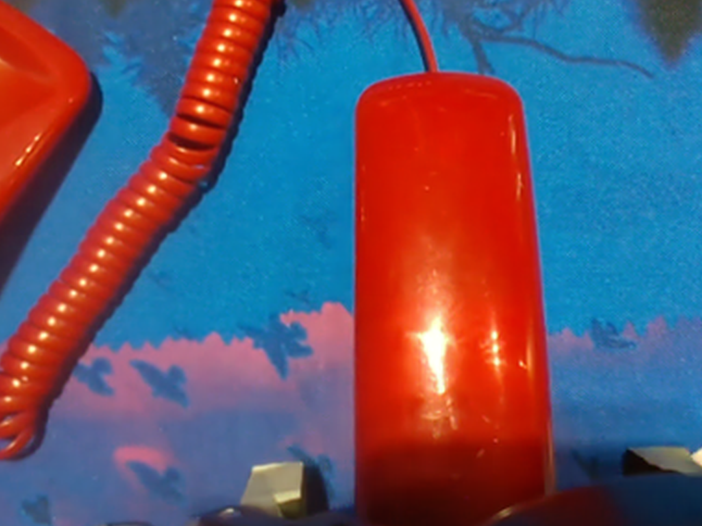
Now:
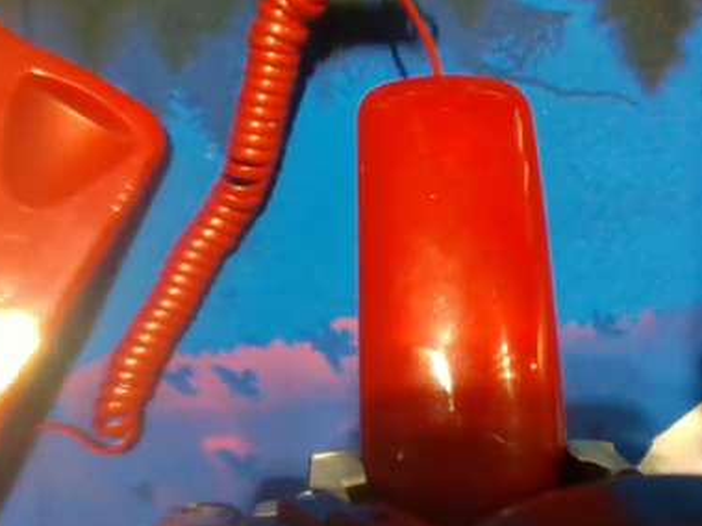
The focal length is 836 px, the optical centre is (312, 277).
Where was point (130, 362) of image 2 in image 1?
[32, 350]
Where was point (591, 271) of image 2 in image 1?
[592, 270]
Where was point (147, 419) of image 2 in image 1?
[49, 420]
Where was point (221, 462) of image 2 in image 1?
[135, 475]
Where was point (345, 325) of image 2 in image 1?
[295, 319]
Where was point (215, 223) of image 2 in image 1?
[152, 191]
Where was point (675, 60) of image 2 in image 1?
[699, 26]
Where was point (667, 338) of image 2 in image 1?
[681, 354]
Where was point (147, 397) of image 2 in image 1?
[52, 394]
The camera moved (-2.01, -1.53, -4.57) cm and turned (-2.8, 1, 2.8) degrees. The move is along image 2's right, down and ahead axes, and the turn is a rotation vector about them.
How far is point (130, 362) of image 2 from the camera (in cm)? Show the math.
In image 1: (32, 350)
Lens distortion: small
Without the rotation = (32, 350) rotated by (2.8, -1, -2.8) degrees = (20, 323)
Parallax in x = 20 - 130 = -110 px
Pixels from centre = 20 - 312 = -292 px
Depth = (focal length × move right - pixels from centre × move ahead) / parallax = (836 × (-2.01) - (-292) × (-4.57)) / (-110) = (-1680.36 - 1334.44) / (-110) = -3014.8 / (-110) = 27.4 cm
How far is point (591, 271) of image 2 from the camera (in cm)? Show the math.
In image 1: (592, 270)
Lens distortion: small
Without the rotation = (592, 270) rotated by (2.8, -1, -2.8) degrees = (575, 216)
Parallax in y = 216 - 271 = -55 px
Pixels from centre = 216 - 277 = -61 px
Depth = (focal length × move down - pixels from centre × move ahead) / parallax = (836 × (-1.53) - (-61) × (-4.57)) / (-55) = (-1279.08 - 278.77) / (-55) = -1557.85 / (-55) = 28.3 cm
